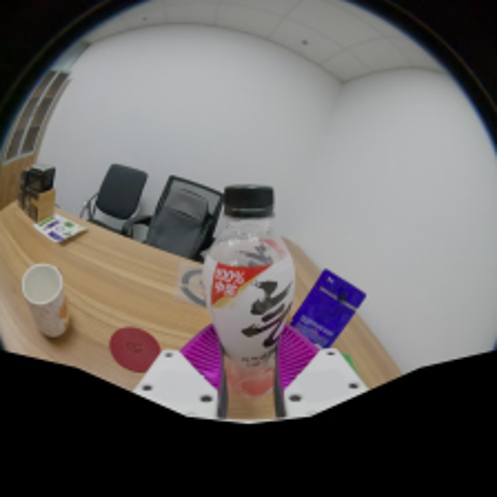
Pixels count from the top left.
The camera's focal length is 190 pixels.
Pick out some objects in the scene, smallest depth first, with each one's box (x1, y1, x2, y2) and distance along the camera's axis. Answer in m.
- red round coaster: [109, 328, 160, 373]; 0.234 m
- blue pouch: [291, 268, 366, 348]; 0.386 m
- black office chair: [122, 175, 222, 262]; 1.070 m
- black office chair: [80, 164, 149, 233]; 1.152 m

